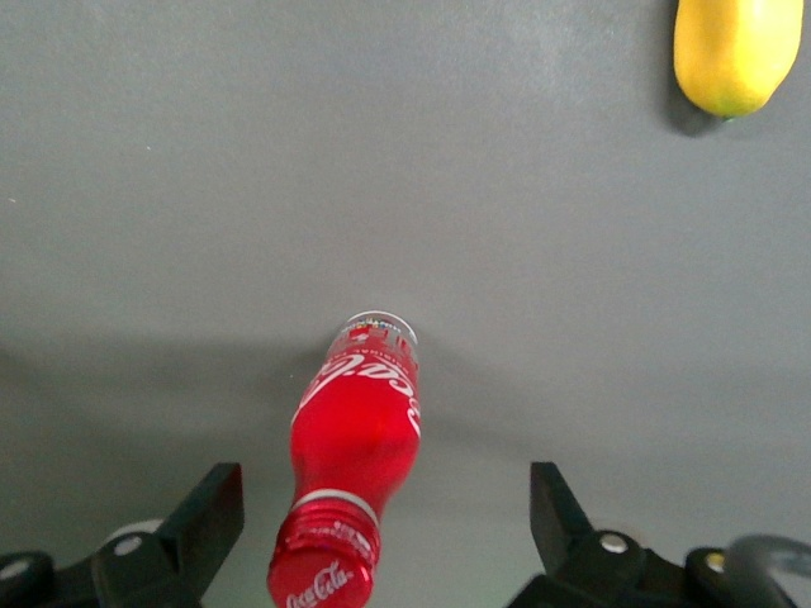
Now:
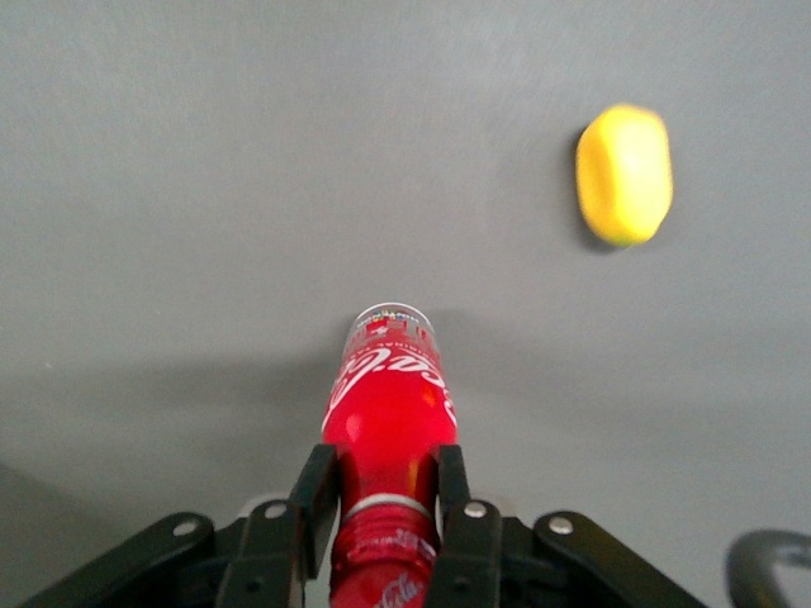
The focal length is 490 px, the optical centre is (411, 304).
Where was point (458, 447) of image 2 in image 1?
on the gripper
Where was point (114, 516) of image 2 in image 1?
[76, 390]
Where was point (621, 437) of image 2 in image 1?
[687, 369]
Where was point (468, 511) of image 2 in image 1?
on the gripper
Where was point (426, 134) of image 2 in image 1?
out of view
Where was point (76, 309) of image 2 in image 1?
[52, 123]
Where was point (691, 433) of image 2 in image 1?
[771, 375]
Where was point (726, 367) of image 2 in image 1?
out of view
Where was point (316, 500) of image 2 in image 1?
on the gripper
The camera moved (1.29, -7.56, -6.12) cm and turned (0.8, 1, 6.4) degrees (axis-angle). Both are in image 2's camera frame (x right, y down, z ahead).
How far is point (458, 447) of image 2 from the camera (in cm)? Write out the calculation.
Match in image 1: it moves with the camera, so can't triangulate
Depth ≈ 14.2 cm
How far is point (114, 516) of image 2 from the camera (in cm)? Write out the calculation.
Match in image 1: (76, 390)
Lens distortion: small
Without the rotation = (76, 390) rotated by (-0.8, -1, -6.4) degrees = (75, 436)
Shift in y = 436 − 516 = -80 px
Pixels from centre = 436 − 304 = 132 px
Depth = (focal length × move down − pixels from centre × move ahead) ÷ shift = (490 × (-7.56) − 132 × (-6.12)) ÷ (-80) = (-3704.4 − (-807.84)) ÷ (-80) = -2896.56 ÷ (-80) = 36.2 cm
